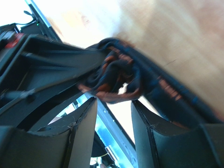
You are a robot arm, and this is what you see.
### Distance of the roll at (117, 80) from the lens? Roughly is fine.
It's 128 millimeters away.

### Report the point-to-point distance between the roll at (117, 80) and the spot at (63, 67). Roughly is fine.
My estimate is 50 millimeters.

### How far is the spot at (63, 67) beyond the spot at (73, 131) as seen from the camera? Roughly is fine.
That's about 66 millimeters.

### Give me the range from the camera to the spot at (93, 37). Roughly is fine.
Close to 191 millimeters.

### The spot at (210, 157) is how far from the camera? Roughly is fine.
Roughly 31 millimeters.

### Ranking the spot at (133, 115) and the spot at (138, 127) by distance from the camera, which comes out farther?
the spot at (133, 115)

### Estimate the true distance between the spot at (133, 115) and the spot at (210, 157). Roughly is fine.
Looks like 92 millimeters.

